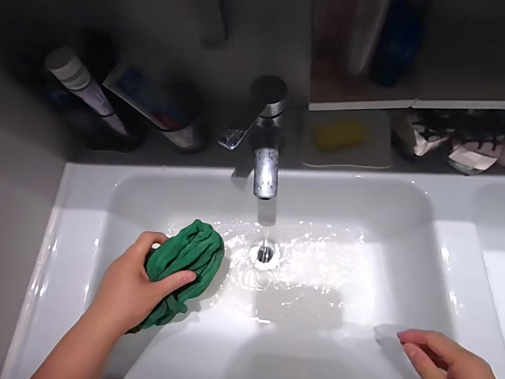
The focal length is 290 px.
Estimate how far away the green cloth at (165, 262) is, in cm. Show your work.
Endpoints: (215, 231), (127, 332)
Actual span: about 17.9 cm
Apparent span = sqrt((215 - 127)^2 + (332 - 231)^2) = 134 px
Distance = focal length * actual span / apparent span = 290 * 17.9 / 134 = 38.7 cm
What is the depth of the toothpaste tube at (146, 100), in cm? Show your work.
Endpoints: (111, 71), (200, 145)
Actual span: about 16.3 cm
Apparent span = sqrt((200 - 111)^2 + (145 - 71)^2) = 116 px
Distance = focal length * actual span / apparent span = 290 * 16.3 / 116 = 40.8 cm
